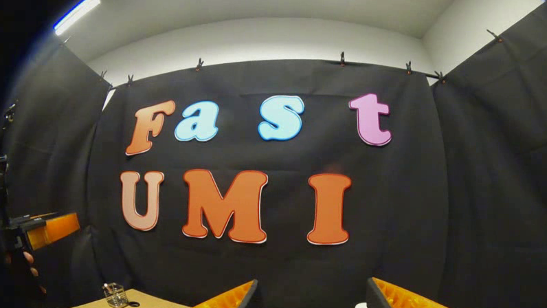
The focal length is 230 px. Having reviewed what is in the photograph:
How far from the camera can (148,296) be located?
2.252 feet

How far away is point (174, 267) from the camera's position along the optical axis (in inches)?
29.35

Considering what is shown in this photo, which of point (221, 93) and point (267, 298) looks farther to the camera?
point (221, 93)

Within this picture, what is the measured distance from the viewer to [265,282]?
2.366ft

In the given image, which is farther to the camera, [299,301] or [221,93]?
[221,93]

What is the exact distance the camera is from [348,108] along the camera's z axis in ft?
3.022

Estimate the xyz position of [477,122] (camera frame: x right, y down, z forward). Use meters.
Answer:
(0.761, -0.186, 0.567)

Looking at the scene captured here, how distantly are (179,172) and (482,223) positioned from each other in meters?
1.187

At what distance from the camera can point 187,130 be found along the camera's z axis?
37.41 inches

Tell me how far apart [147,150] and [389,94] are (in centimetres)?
116.0

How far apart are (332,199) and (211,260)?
56.7cm

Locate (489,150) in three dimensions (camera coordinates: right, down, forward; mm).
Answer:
(748, -58, 499)

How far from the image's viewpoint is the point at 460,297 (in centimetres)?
40.2

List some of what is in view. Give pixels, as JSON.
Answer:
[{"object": "glass", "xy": [114, 295]}]

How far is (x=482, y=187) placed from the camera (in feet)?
1.650

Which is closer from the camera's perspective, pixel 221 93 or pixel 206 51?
pixel 221 93

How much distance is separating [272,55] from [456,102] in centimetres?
160.4

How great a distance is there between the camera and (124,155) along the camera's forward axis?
89.7cm
